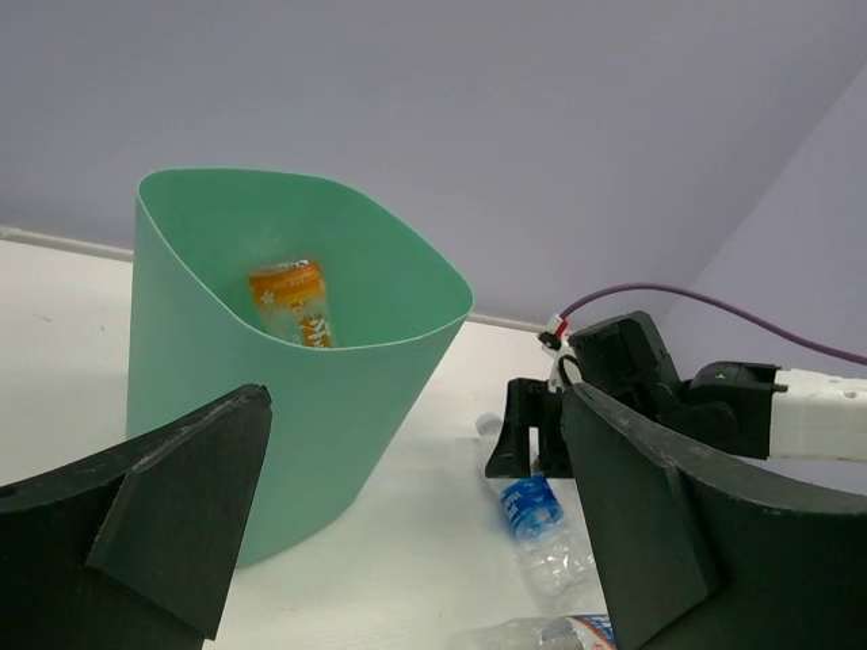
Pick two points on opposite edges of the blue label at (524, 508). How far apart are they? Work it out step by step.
Real size ~ 5.5 cm
Edges: (507, 518), (553, 494)
Size in the image = sqrt((553 - 507)**2 + (518 - 494)**2) = 52 px
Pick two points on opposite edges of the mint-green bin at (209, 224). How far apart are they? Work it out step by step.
Real size ~ 21.5 cm
Edges: (134, 277), (391, 435)
Size in the image = sqrt((391 - 134)**2 + (435 - 277)**2) = 302 px
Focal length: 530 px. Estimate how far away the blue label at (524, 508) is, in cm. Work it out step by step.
Distance from the camera = focal length * real size / size in the image = 530 * 5.5 / 52 = 56.1 cm
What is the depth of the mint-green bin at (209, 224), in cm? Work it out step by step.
Distance from the camera = focal length * real size / size in the image = 530 * 21.5 / 302 = 37.7 cm
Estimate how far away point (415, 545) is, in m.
0.518
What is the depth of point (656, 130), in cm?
80.4
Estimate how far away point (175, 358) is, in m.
0.330
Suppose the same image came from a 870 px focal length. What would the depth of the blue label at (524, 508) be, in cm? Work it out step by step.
Distance from the camera = focal length * real size / size in the image = 870 * 5.5 / 52 = 92.0 cm
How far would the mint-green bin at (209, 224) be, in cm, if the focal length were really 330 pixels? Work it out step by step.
Distance from the camera = focal length * real size / size in the image = 330 * 21.5 / 302 = 23.5 cm
